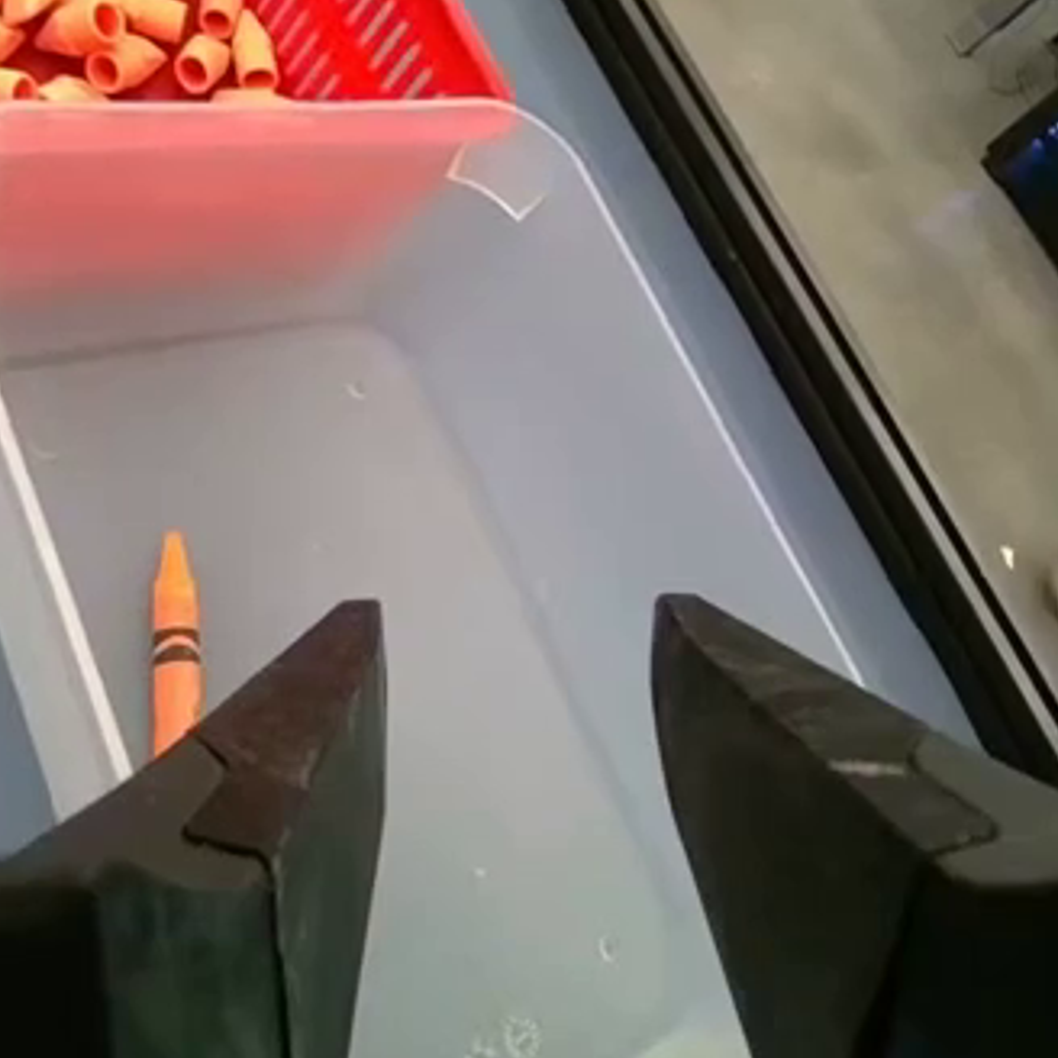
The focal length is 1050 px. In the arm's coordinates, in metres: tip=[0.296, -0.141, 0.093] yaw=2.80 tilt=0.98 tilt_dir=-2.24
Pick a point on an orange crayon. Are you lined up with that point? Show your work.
Orange crayon: pixel (172, 601)
Where the gripper would land, going straight down: (237, 854)
Error right in the picture ≈ -0.020 m
Error up in the picture ≈ 0.041 m
Picture right, in the arm's axes = (cos(yaw), sin(yaw)) = (cos(2.80), sin(2.80)) = (-0.942, 0.335)
Picture up, in the arm's axes = (-sin(yaw), cos(yaw)) = (-0.335, -0.942)
Move = error right · picture right + error up · picture up = -0.020 · (-0.942, 0.335) + 0.041 · (-0.335, -0.942) = (0.005, -0.045) m
Target = tip + move = (0.296, -0.141) + (0.005, -0.045) = (0.301, -0.186) m
Distance to move = √(0.005² + (-0.045)²) = 0.045 m
Lined up (within 0.02 m)? 0.045 ≥ 0.02, so no
